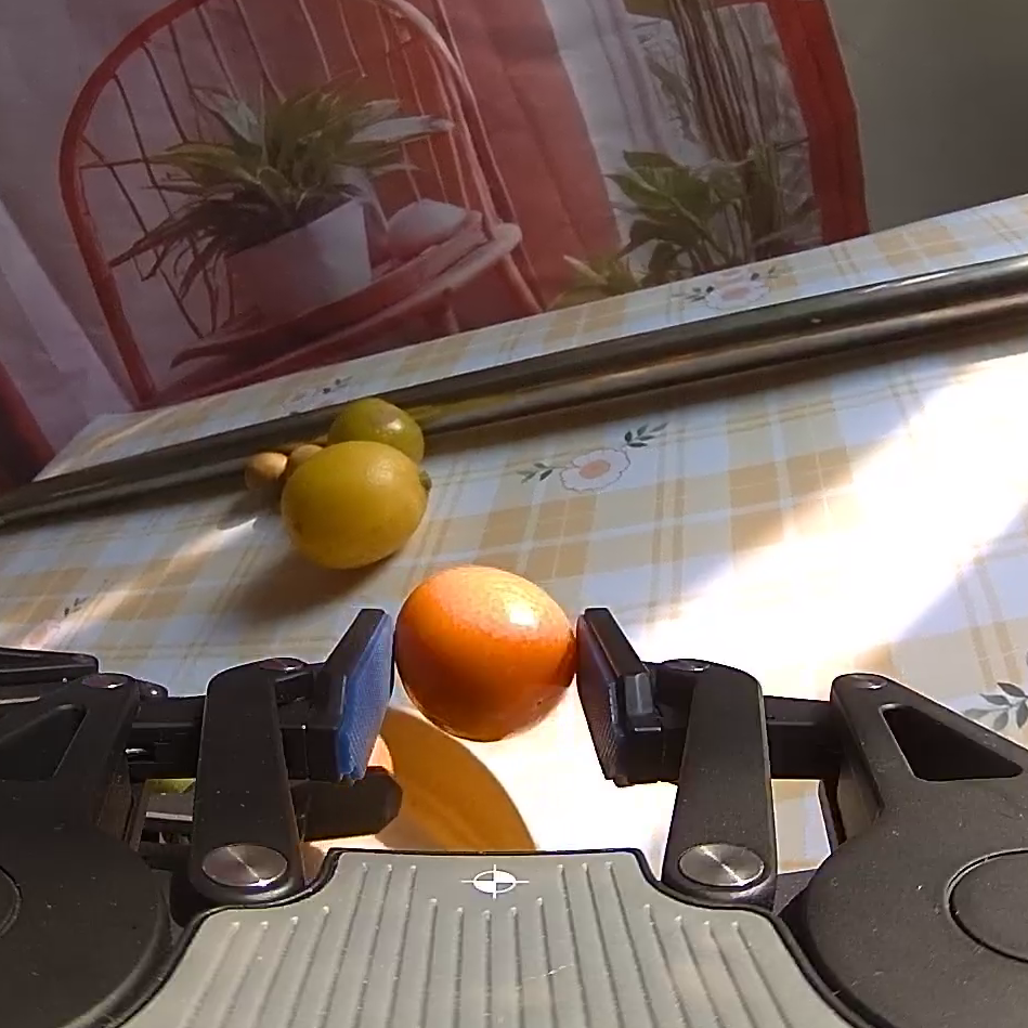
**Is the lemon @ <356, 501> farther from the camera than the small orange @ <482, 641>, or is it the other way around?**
The lemon.

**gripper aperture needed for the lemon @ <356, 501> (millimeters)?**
Roughly 62 millimeters.

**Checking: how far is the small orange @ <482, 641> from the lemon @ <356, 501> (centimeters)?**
Roughly 20.7 centimeters.

